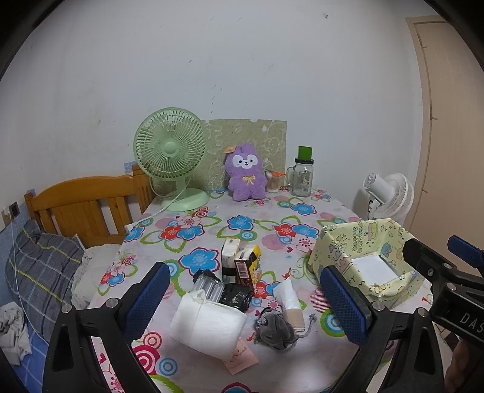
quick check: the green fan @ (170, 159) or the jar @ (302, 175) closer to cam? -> the green fan
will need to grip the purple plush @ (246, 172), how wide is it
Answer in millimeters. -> 124 mm
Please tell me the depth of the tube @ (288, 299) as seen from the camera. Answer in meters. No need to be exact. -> 0.26 m
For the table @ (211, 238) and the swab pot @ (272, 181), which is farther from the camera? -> the swab pot
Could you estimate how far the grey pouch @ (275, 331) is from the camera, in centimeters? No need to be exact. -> 19 cm
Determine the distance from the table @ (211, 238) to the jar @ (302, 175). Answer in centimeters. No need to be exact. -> 41 cm
